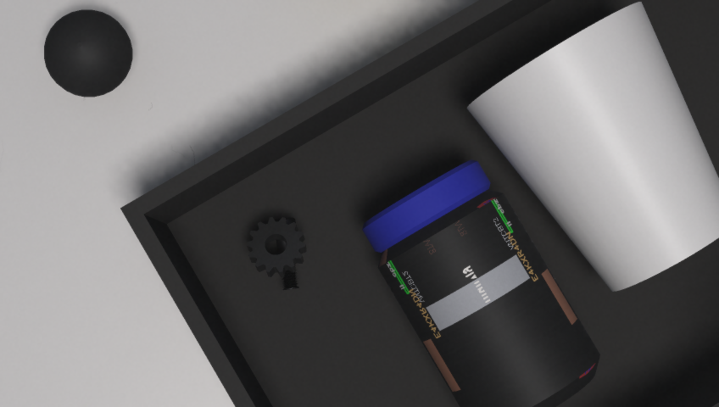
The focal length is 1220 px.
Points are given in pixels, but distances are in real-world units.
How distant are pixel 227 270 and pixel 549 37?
0.619ft

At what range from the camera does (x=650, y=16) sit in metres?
0.583

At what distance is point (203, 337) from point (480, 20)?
17.5 centimetres

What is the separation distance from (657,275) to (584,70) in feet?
0.425

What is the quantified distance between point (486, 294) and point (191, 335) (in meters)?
0.148

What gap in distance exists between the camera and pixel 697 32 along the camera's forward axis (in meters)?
0.583

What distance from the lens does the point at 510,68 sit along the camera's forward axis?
58.0 cm

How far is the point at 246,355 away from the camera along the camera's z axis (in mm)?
566

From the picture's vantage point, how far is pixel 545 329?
0.509 metres

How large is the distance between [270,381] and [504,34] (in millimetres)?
198

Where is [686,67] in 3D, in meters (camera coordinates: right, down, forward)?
(0.156, -0.065, 0.582)

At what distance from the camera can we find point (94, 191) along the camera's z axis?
1.880 ft

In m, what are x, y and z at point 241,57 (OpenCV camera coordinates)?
(-0.056, -0.070, 0.580)

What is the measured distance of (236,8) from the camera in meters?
0.581

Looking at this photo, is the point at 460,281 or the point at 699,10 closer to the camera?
the point at 460,281

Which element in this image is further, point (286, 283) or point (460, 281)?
point (286, 283)

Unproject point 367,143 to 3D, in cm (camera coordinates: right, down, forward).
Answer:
(0.4, -2.8, 57.5)

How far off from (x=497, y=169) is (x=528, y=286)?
82mm

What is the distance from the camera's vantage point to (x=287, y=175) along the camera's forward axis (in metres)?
0.573

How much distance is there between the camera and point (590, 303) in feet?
1.878
